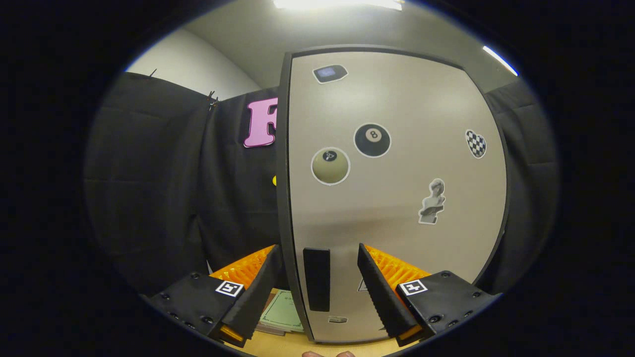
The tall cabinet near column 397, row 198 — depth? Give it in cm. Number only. 17.5
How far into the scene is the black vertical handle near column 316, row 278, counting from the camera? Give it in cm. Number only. 18.5
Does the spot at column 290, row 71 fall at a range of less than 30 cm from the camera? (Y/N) Y
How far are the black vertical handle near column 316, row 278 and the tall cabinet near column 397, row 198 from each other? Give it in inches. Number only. 6.5
